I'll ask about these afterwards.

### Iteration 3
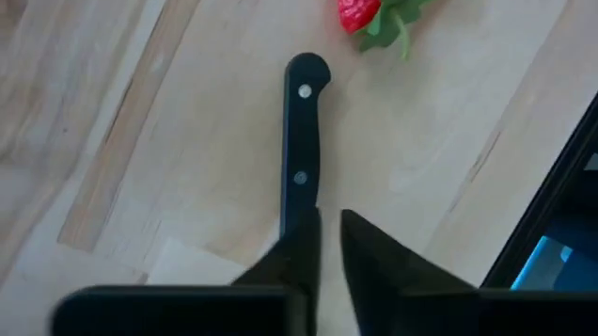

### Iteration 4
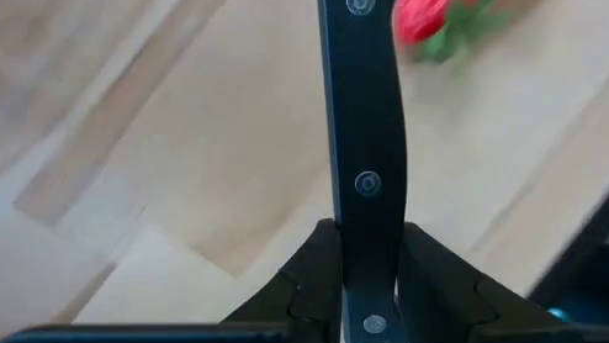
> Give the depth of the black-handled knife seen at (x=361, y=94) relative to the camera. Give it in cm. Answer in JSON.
{"value_cm": 8.6}
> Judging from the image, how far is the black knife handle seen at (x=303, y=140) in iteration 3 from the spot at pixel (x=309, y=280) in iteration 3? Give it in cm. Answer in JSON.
{"value_cm": 8.9}
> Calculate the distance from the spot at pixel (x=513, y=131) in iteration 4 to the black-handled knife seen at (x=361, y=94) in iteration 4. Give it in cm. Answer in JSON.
{"value_cm": 14.6}
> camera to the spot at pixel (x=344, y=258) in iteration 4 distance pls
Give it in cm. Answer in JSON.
{"value_cm": 9.0}
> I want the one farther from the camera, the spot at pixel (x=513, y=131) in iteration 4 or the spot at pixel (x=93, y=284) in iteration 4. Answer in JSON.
{"value": "spot at pixel (x=513, y=131) in iteration 4"}
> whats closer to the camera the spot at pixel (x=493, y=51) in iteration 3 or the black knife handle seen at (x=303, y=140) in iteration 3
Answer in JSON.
{"value": "black knife handle seen at (x=303, y=140) in iteration 3"}
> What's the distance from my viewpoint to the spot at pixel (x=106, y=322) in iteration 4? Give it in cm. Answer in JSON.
{"value_cm": 17.5}
